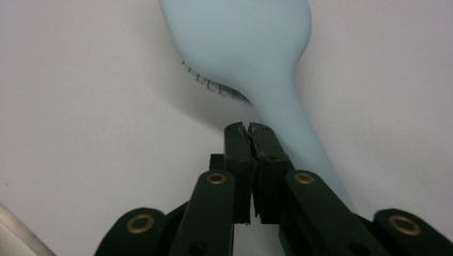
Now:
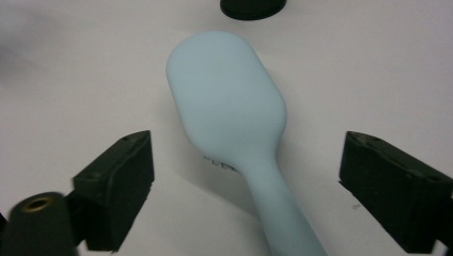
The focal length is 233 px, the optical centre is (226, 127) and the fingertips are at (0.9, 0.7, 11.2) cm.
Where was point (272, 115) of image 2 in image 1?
[295, 29]
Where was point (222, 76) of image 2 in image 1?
out of view
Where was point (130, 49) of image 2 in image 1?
out of view
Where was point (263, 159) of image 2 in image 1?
[277, 81]
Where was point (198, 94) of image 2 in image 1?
out of view
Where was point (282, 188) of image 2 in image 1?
[300, 118]
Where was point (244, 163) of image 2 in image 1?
[251, 85]
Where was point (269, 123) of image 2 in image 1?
[290, 37]
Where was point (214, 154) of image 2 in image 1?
[212, 72]
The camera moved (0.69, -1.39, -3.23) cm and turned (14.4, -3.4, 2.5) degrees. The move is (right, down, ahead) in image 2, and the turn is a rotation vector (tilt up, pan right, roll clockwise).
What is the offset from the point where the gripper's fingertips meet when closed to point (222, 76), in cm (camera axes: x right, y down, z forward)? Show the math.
In image 1: out of view, so can't triangulate
Estimated depth ≈ 16.5 cm
Right of the camera = (x − centre x) × depth / focal length = (222 − 226) × 16.5 / 233 = -0.3 cm
Down from the camera = (y − centre y) × depth / focal length = (76 − 127) × 16.5 / 233 = -3.6 cm
From the fingertips = (right, down, depth) − fingertips = (-0.3, -3.6, 16.5) − (0.9, 0.7, 11.2) = (-1.2, -4.3, 5.3) cm
Between the fingers? no
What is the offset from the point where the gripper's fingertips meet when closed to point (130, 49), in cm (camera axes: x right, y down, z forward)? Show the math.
In image 1: out of view, so can't triangulate
Estimated depth ≈ 27.0 cm
Right of the camera = (x − centre x) × depth / focal length = (130 − 226) × 27.0 / 233 = -11.1 cm
Down from the camera = (y − centre y) × depth / focal length = (49 − 127) × 27.0 / 233 = -9.0 cm
From the fingertips = (right, down, depth) − fingertips = (-11.1, -9.0, 27.0) − (0.9, 0.7, 11.2) = (-12.0, -9.7, 15.8) cm
Between the fingers? no
